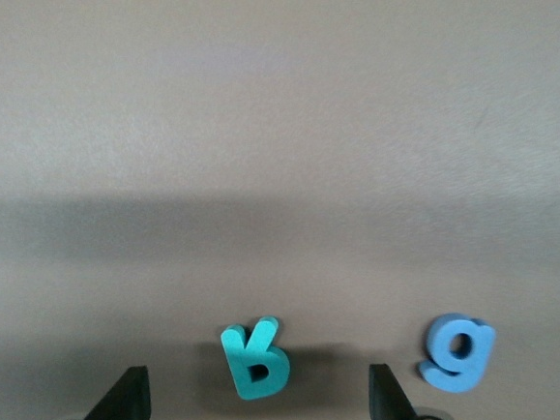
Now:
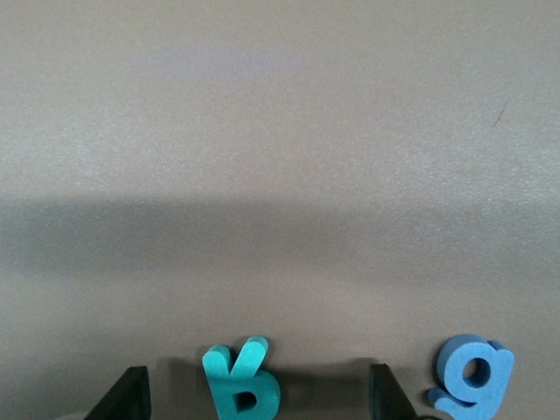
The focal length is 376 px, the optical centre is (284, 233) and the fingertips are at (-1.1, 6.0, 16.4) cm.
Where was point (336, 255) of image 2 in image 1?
[337, 244]
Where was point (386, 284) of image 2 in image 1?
[381, 269]
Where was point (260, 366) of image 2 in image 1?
[271, 342]
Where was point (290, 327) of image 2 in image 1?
[298, 308]
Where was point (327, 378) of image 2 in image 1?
[330, 353]
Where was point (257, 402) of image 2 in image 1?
[269, 373]
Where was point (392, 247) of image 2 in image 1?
[386, 236]
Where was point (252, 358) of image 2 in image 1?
[264, 335]
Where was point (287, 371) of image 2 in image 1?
[295, 346]
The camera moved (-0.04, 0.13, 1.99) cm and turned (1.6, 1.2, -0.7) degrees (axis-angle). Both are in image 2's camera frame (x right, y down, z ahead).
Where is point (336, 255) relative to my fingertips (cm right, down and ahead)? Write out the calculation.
Match in image 1: (337, 244)
Lens distortion: small
Without the rotation = (337, 244) rotated by (-1.6, -1.2, 0.7) degrees = (329, 255)
Disparity in x = 329 - 336 = -7 px, too small to triangulate
Estimated depth ≈ 14.7 cm
Right of the camera = (x - centre x) × depth / focal length = (336 - 284) × 14.7 / 376 = 2.0 cm
Down from the camera = (y - centre y) × depth / focal length = (255 - 233) × 14.7 / 376 = 0.9 cm
Offset = (right, down, depth) - fingertips = (2.0, 0.9, 14.7) - (-1.1, 6.0, 16.4) = (3.1, -5.1, -1.7) cm
Between the fingers? no
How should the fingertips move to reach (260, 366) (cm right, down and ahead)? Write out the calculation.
Match in image 1: (271, 342)
Lens distortion: small
Without the rotation = (271, 342) rotated by (-1.6, -1.2, 0.7) degrees = (262, 353)
Disparity in y = 353 - 366 = -13 px
Pixels from centre = 353 - 233 = 120 px
Depth = (focal length × move down - pixels from centre × move ahead) / disparity = (376 × 0.13 - 120 × 1.99) / (-13) = (48.88 - 238.8) / (-13) = -189.92 / (-13) = 14.6 cm
Right of the camera = (x - centre x) × depth / focal length = (260 - 284) × 14.6 / 376 = -0.9 cm
Down from the camera = (y - centre y) × depth / focal length = (366 - 233) × 14.6 / 376 = 5.2 cm
Offset = (right, down, depth) - fingertips = (-0.9, 5.2, 14.6) - (-1.1, 6.0, 16.4) = (0.2, -0.8, -1.8) cm
Between the fingers? maybe
